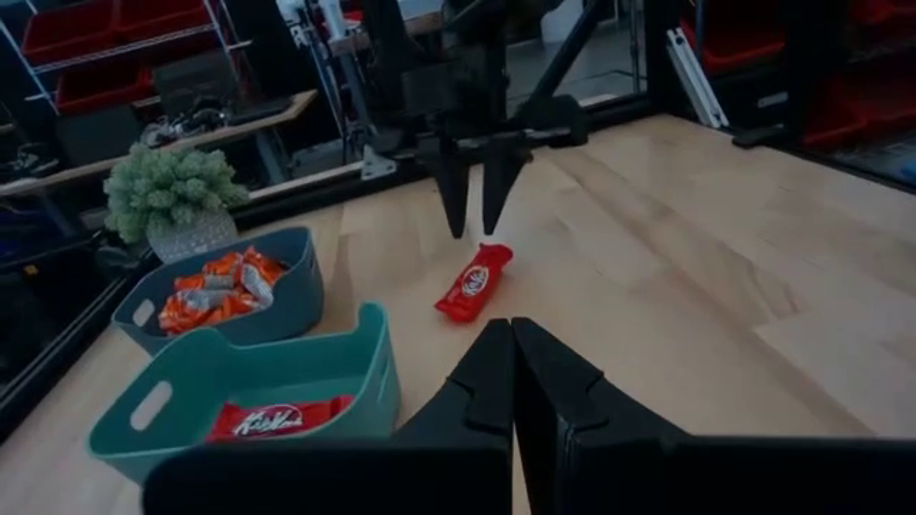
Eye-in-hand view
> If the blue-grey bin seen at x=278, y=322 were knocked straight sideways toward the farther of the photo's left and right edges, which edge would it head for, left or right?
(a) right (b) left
(a) right
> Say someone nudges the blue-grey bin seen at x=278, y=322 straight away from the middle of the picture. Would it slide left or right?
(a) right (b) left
(b) left
